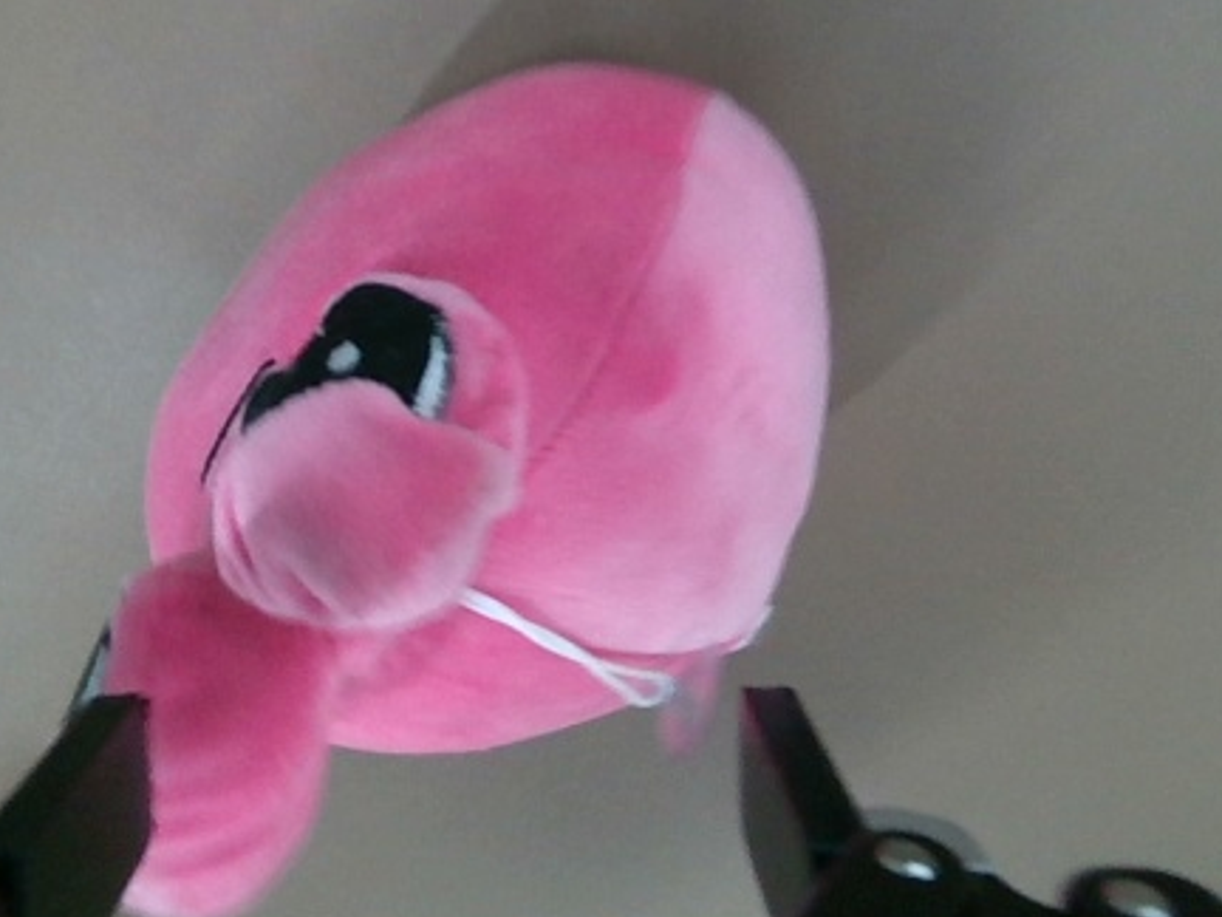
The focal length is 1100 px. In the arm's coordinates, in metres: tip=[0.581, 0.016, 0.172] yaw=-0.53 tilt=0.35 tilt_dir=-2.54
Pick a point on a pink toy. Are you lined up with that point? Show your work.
Pink toy: at (538, 400)
Where the gripper would land: (487, 567)
Gap right in the picture ≈ 0.009 m
Gap up in the picture ≈ 0.031 m
Picture right, in the arm's axes = (cos(yaw), sin(yaw)) = (cos(-0.53), sin(-0.53)) = (0.863, -0.506)
Picture up, in the arm's axes = (-sin(yaw), cos(yaw)) = (0.506, 0.863)
Move = gap right × picture right + gap up × picture up = 0.009 × (0.863, -0.506) + 0.031 × (0.506, 0.863) = (0.023, 0.022) m
New position = tip + move = (0.581, 0.016) + (0.023, 0.022) = (0.604, 0.038) m
Length of the move = √(0.023² + 0.022²) = 0.032 m
Lined up (within 0.02 m)? 0.032 ≥ 0.02, so no
